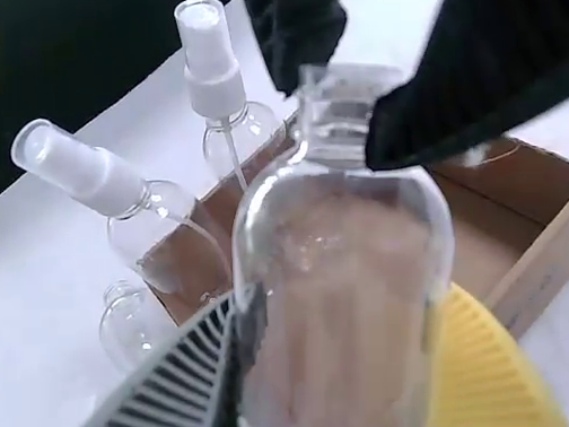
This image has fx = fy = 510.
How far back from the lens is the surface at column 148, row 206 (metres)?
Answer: 0.188 m
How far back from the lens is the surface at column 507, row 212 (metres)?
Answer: 0.245 m
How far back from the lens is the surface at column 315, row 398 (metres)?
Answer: 0.096 m
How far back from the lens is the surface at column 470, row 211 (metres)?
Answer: 0.252 m
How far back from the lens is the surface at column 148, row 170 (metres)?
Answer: 0.322 m
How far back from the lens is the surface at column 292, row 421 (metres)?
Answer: 0.097 m
